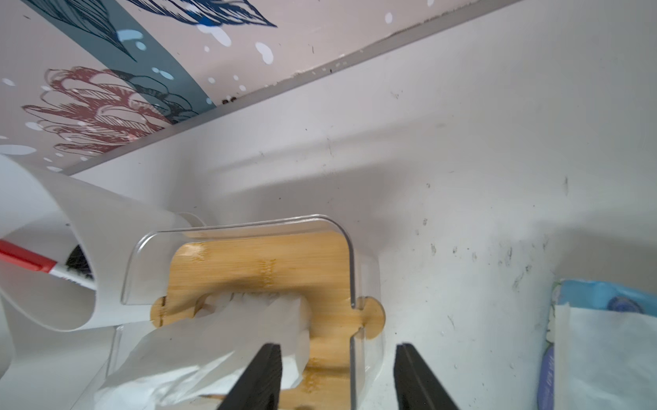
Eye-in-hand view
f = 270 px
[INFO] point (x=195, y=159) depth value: 377 mm
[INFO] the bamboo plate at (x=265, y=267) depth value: 203 mm
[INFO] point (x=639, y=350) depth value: 131 mm
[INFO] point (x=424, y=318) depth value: 228 mm
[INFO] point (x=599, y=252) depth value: 198 mm
